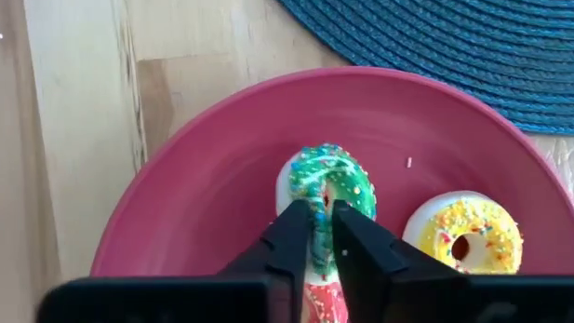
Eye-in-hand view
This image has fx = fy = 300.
Q1. If I'm looking through this camera, how far away is the green donut @ (325, 186), in centimetres?
A1. approximately 10.9 cm

Q2. How far into the scene is the yellow donut @ (464, 235), counting from the camera, in centimetres?
A2. approximately 11.7 cm

Q3. What depth does the camera see the point at (316, 90) at, in centimetres?
A3. approximately 11.4 cm

Q4. Camera-to-point at (70, 222) range, in centimetres?
A4. approximately 13.2 cm

